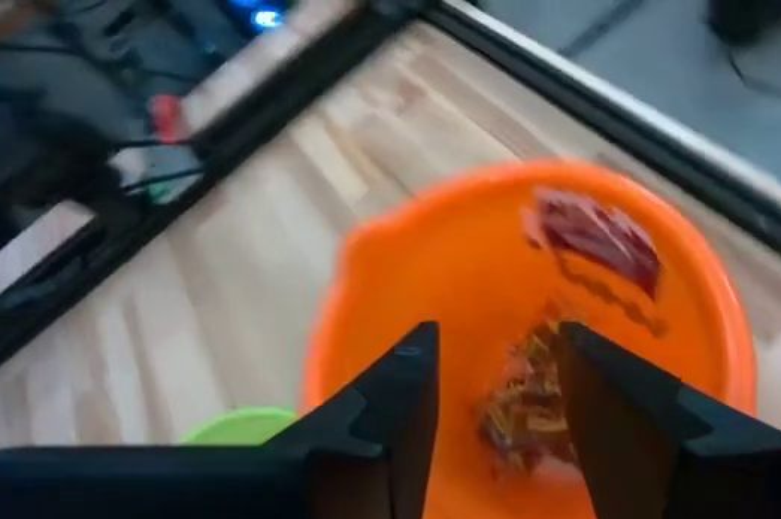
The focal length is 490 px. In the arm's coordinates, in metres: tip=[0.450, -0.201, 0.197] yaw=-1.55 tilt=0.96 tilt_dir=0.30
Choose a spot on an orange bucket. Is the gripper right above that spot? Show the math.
Orange bucket: pixel (527, 236)
Where the gripper would land: (618, 476)
Offset right in the picture ≈ -0.017 m
Offset up in the picture ≈ 0.101 m
Picture right, in the arm's axes = (cos(yaw), sin(yaw)) = (cos(-1.55), sin(-1.55)) = (0.021, -1.000)
Picture up, in the arm's axes = (-sin(yaw), cos(yaw)) = (1.000, 0.021)
Move = offset right × picture right + offset up × picture up = -0.017 × (0.021, -1.000) + 0.101 × (1.000, 0.021) = (0.101, 0.019) m
Goal = tip + move = (0.450, -0.201) + (0.101, 0.019) = (0.551, -0.182) m
Distance to move = √(0.101² + 0.019²) = 0.103 m
Lined up (within 0.02 m)? 0.103 ≥ 0.02, so no
